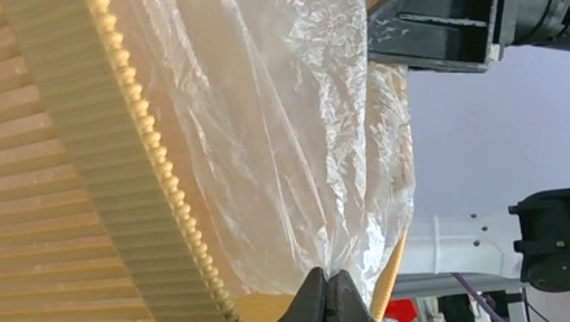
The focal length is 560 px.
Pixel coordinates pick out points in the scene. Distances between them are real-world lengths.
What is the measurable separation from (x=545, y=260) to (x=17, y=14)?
542 millimetres

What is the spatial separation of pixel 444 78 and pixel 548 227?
0.346m

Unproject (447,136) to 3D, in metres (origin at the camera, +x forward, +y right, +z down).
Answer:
(0.876, 0.257, -0.038)

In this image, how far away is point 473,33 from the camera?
0.308 metres

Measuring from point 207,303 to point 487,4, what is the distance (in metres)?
0.242

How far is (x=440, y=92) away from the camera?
0.853 meters

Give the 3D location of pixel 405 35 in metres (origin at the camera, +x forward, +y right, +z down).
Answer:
(0.298, 0.064, -0.066)

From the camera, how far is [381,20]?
0.961 feet

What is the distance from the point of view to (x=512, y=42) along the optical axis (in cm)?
31.7

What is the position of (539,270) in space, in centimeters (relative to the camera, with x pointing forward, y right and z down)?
(54.0, 25.7, 11.0)

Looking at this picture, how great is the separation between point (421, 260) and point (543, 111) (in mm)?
381

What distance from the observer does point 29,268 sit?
0.486 feet

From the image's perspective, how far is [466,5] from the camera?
306mm

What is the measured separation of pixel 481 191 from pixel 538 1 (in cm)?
60.7

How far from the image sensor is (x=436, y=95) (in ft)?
2.807

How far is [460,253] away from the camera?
573 millimetres

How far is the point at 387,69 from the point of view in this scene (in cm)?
30.2
